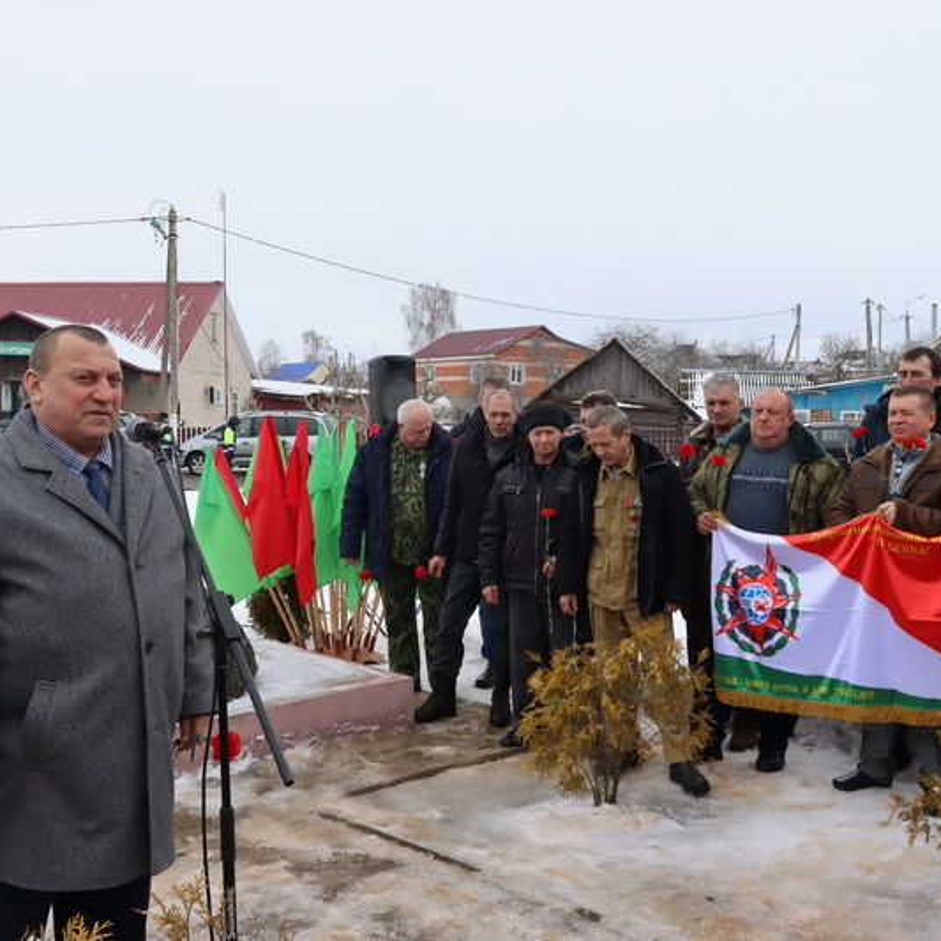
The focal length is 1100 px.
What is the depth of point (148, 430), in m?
2.93
